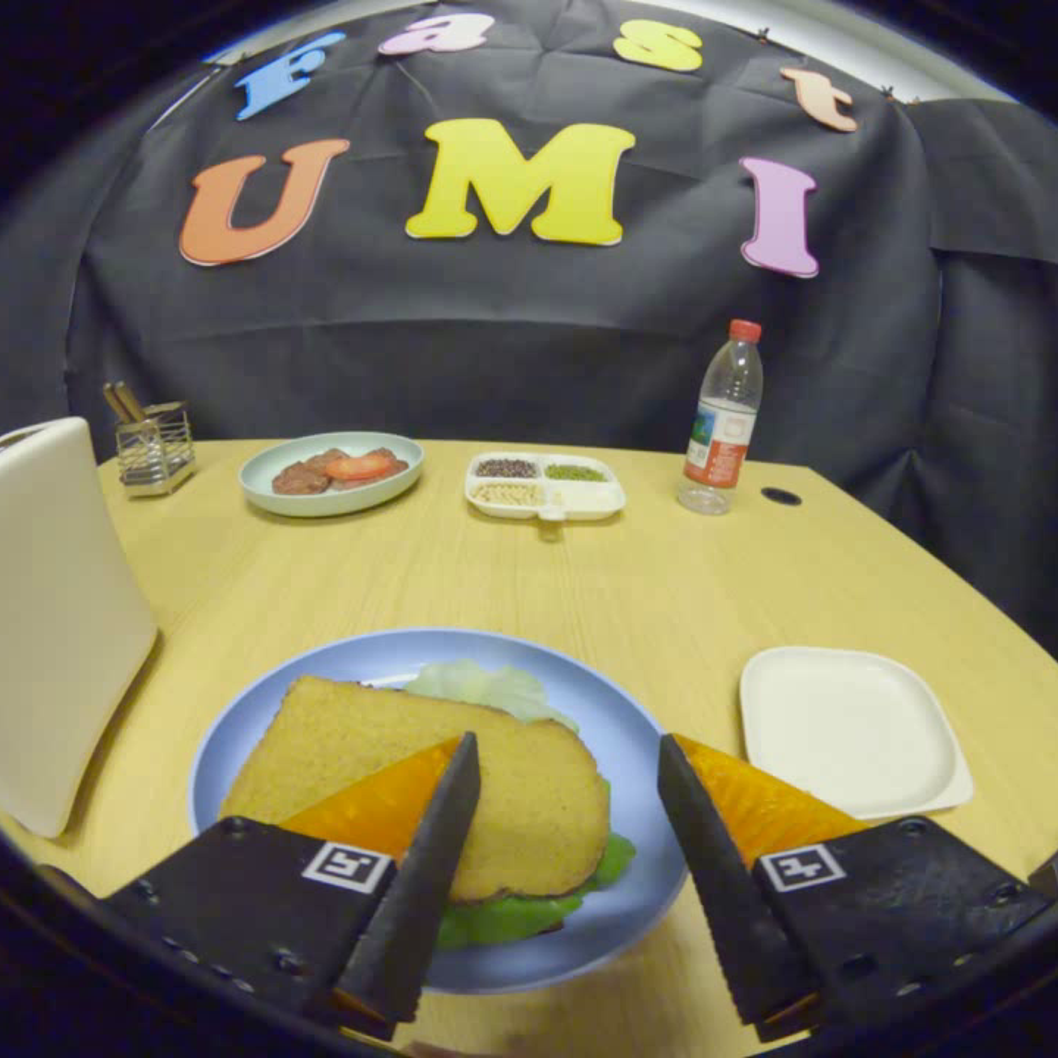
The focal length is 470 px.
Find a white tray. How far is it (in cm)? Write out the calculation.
Position in the image: (569, 501)
Endpoints: (464, 484), (621, 489)
Size in pixels = √((621 − 464)² + (489 − 484)²) = 157 px
Real size ≈ 16.8 cm
Depth = focal length × real size ÷ size in pixels = 470 × 16.8 ÷ 157 = 50.3 cm
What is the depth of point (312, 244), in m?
0.528
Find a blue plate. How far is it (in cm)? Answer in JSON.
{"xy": [373, 659], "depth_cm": 22.8}
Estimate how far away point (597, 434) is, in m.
0.802
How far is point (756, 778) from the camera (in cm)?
10.5
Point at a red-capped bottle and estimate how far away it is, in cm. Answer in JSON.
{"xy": [732, 379], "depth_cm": 44.1}
